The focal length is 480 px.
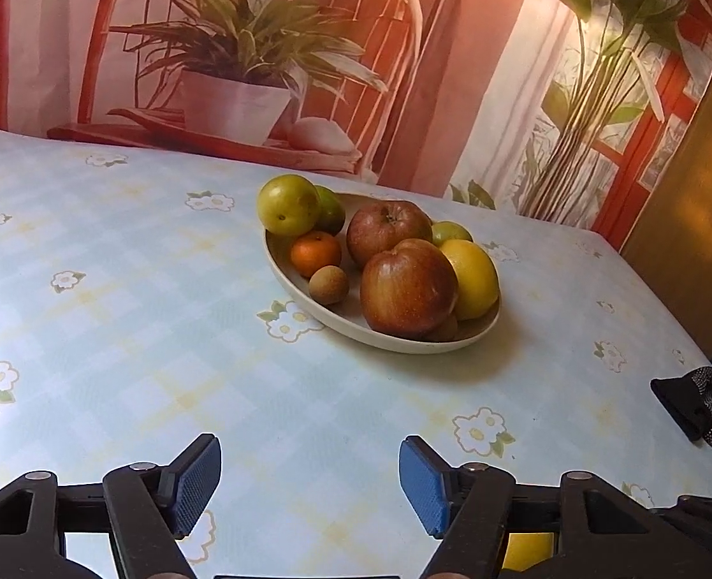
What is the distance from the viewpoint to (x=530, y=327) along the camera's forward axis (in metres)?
0.41

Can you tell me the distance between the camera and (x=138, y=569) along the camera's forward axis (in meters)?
0.06

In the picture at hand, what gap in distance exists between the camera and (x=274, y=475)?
0.23 meters

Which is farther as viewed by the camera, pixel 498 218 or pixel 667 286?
pixel 667 286

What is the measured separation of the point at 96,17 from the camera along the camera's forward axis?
455 mm

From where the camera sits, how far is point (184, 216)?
0.39 m

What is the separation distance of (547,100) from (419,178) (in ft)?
0.76

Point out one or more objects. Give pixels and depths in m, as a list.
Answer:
- beige bowl (317, 312): 0.303 m
- black glove (709, 408): 0.370 m

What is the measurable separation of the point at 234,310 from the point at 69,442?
0.473ft

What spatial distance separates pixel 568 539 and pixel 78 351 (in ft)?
0.88

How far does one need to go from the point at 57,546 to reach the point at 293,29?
0.58 m

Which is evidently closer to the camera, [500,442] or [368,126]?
[500,442]

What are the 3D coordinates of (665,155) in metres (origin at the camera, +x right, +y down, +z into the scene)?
(0.548, -0.245, 0.689)

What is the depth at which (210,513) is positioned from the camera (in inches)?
7.84

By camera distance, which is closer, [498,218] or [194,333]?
[194,333]

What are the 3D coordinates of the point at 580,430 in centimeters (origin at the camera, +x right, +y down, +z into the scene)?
(17.2, 10.1, 32.1)

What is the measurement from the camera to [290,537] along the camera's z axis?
20.2 cm

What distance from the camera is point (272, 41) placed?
520 millimetres
